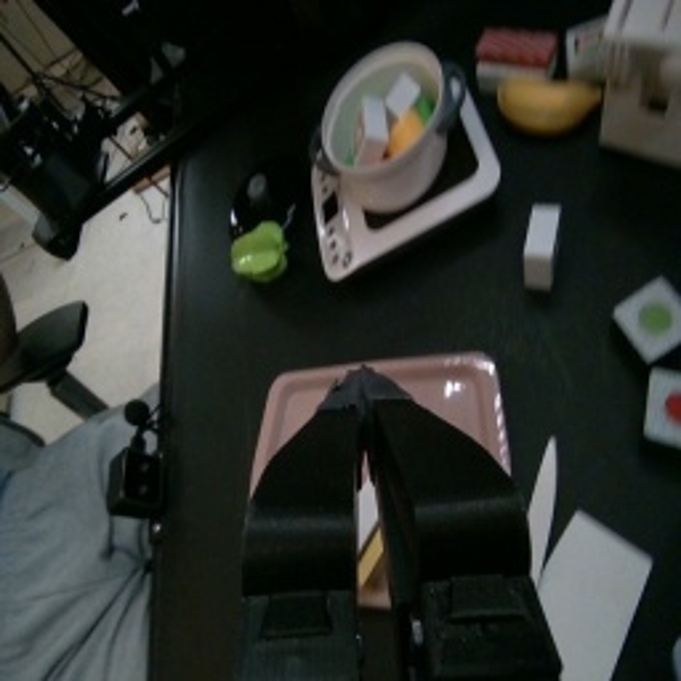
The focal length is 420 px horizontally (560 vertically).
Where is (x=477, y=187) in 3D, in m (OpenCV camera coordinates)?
(0.124, -0.104, 0.375)

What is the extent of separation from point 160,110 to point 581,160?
560 millimetres

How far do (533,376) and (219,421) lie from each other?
12.05 inches

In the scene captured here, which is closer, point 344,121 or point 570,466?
point 570,466

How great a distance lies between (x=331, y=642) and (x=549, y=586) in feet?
0.854

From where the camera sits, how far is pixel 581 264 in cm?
34.4

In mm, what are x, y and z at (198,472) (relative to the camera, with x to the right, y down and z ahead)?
(-145, 100, 428)

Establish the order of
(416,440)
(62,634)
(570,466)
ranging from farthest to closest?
(62,634), (570,466), (416,440)

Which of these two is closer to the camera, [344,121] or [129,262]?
[344,121]

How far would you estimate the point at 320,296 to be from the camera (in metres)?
0.452

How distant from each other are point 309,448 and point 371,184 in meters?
0.322

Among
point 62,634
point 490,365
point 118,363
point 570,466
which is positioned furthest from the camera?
point 118,363

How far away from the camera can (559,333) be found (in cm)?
33.0

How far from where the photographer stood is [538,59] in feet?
1.252

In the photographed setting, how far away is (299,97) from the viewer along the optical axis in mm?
613

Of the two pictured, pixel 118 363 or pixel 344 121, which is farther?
pixel 118 363

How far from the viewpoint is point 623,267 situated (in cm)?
32.9

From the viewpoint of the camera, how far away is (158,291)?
1.407 meters

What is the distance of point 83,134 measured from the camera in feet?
1.911

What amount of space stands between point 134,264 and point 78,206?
102.4 cm

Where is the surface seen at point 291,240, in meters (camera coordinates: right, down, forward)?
(-0.059, -0.092, 0.505)

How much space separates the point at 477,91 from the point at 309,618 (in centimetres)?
47.8

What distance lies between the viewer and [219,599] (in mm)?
363
